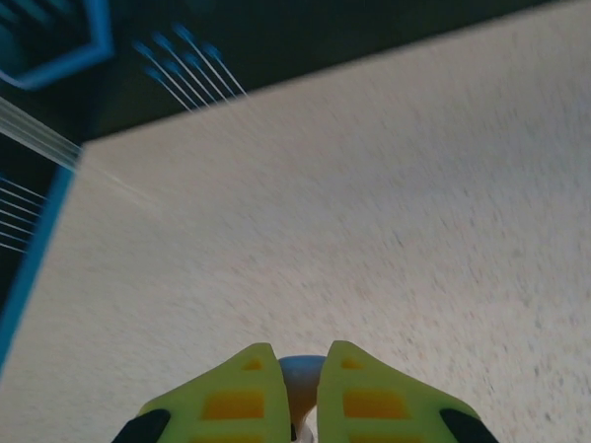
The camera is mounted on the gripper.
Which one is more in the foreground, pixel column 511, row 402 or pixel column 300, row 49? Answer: pixel column 511, row 402
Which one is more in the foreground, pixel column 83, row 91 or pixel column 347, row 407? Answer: pixel column 347, row 407
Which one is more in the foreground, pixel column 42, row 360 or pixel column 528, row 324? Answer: pixel column 528, row 324
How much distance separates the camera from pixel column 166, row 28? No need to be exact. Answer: 0.50 m
